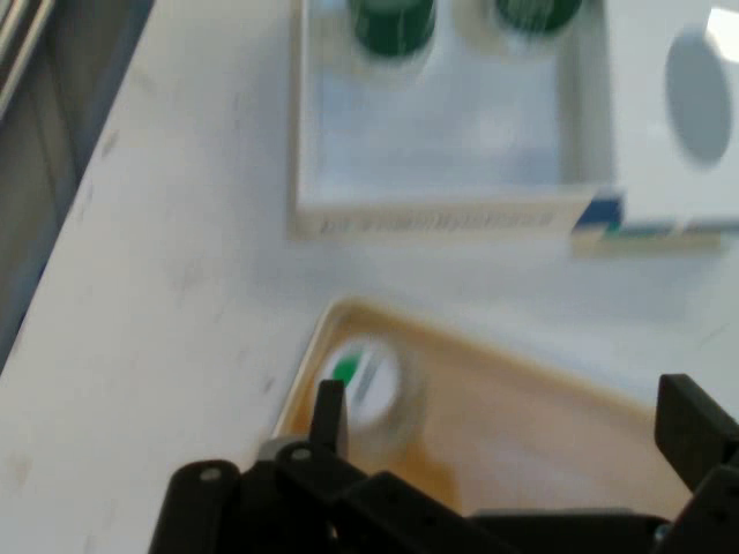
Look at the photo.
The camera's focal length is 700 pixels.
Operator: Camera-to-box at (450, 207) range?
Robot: 45.1 cm
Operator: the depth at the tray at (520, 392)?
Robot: 46.1 cm
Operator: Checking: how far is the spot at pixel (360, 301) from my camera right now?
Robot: 48.2 cm
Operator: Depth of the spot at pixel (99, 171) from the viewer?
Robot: 52.8 cm
